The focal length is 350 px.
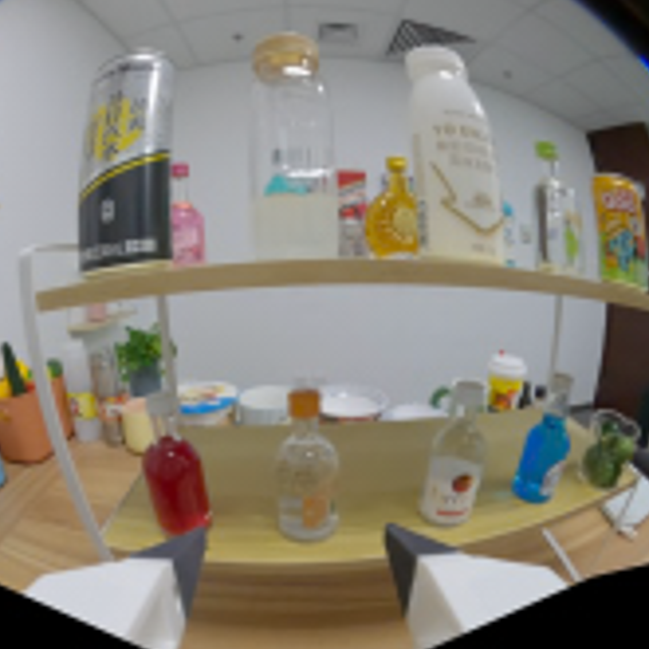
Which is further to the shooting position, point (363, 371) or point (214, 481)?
point (363, 371)

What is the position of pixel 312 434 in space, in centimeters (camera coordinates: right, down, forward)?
(-0.6, 6.2, 18.8)

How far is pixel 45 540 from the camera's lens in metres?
0.280

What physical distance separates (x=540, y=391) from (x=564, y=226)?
64.1 centimetres

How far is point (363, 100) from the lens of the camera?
1.838 meters

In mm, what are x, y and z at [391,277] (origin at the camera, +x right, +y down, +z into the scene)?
(29, -21, 146)

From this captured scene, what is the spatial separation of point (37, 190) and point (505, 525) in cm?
148.3

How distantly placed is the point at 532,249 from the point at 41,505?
8.958ft

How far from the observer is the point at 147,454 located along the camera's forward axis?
178 millimetres

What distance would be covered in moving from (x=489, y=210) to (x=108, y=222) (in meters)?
0.192

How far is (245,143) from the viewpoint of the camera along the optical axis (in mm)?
1830

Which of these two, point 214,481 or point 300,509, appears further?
point 214,481

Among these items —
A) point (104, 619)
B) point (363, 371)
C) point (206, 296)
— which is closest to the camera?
point (104, 619)

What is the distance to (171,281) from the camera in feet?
0.451

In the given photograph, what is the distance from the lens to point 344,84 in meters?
1.809

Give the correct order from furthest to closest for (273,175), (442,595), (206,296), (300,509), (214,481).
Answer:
(206,296) > (214,481) > (300,509) > (273,175) > (442,595)

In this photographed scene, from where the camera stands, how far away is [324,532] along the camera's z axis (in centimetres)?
18.9

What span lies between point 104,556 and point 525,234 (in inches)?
101.95

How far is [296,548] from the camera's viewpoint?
0.181 meters

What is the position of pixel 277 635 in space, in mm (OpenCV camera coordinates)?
(-36, 294, 224)

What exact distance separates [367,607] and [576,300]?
9.137ft

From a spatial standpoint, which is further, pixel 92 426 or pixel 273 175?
pixel 92 426

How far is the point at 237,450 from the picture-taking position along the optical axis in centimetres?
30.7
